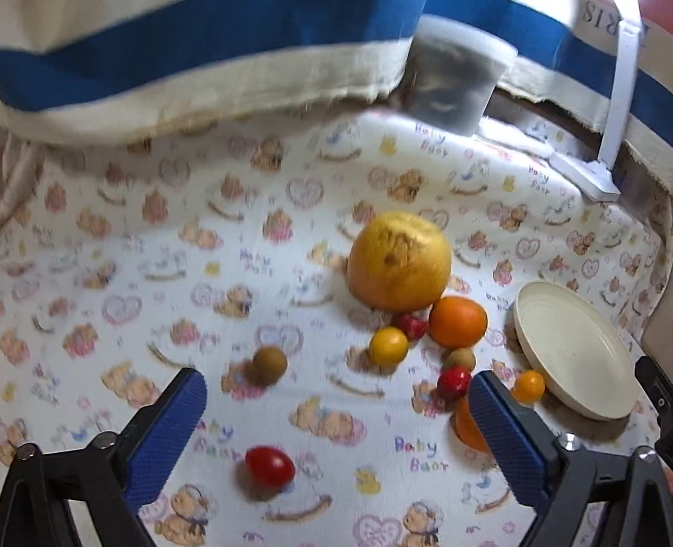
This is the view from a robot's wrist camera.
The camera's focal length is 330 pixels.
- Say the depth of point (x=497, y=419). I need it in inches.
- roughly 3.2 in
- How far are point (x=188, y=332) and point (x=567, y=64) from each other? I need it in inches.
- roughly 21.1 in
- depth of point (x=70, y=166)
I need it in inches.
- roughly 9.9 in
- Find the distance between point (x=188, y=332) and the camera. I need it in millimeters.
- roughly 221 mm
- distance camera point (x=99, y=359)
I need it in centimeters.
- roughly 17.9 cm
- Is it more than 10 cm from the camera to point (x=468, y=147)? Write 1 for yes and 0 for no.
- 1
